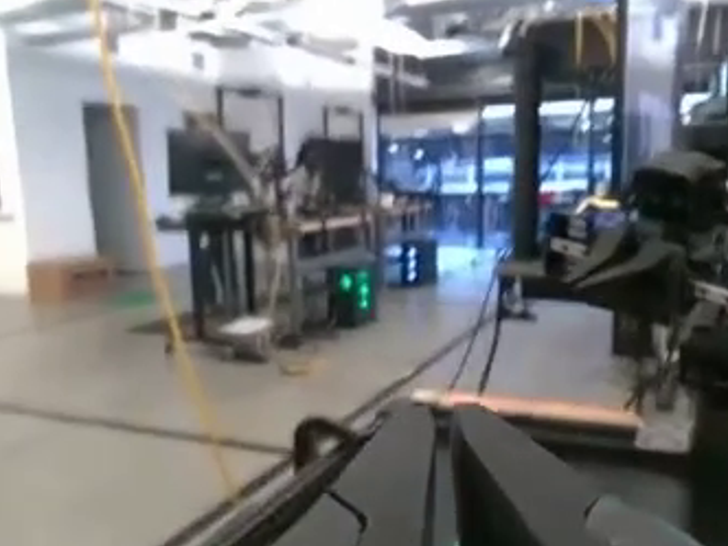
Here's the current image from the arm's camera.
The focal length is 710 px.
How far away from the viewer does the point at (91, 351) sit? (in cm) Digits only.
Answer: 509.3
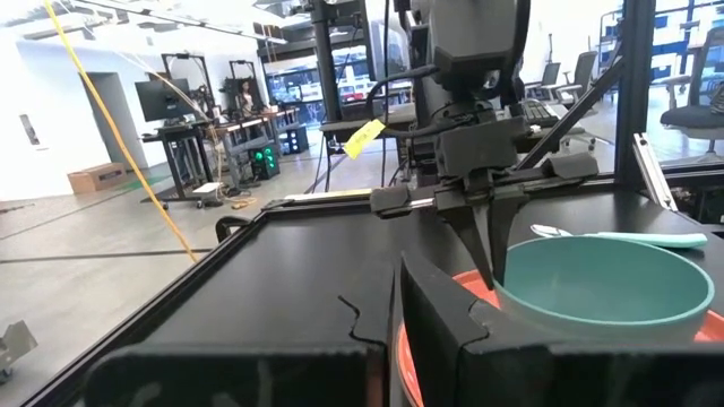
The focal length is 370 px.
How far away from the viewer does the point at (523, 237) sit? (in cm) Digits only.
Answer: 56.5
